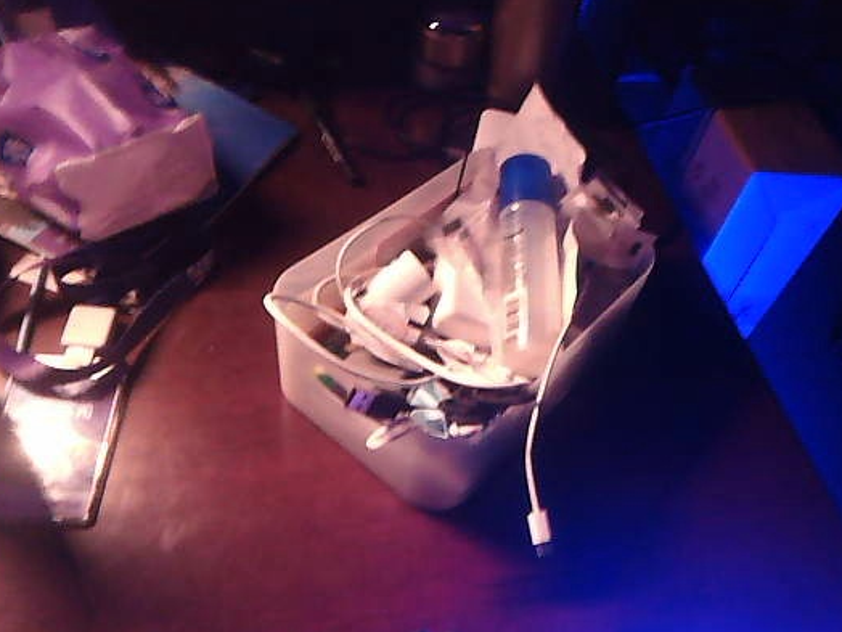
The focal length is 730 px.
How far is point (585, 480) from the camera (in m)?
0.47
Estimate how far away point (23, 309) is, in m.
0.46
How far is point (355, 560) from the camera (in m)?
0.41
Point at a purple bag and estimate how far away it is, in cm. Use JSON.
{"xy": [87, 142], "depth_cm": 44.2}
